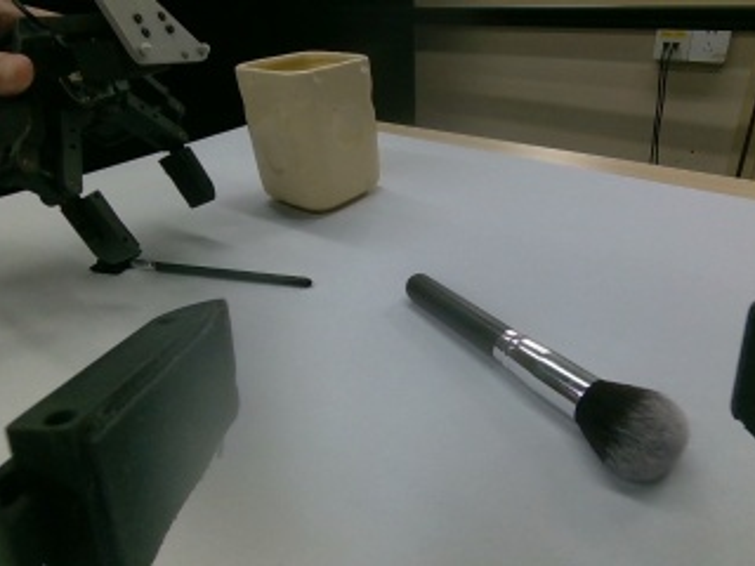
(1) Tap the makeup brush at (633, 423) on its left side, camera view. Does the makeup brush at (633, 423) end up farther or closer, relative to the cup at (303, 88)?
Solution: farther
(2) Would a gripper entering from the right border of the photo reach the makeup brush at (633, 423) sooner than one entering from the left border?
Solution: yes
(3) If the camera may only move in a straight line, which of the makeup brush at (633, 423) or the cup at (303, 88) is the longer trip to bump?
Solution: the cup
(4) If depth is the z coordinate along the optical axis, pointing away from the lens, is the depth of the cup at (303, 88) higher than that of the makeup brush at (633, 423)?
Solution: yes
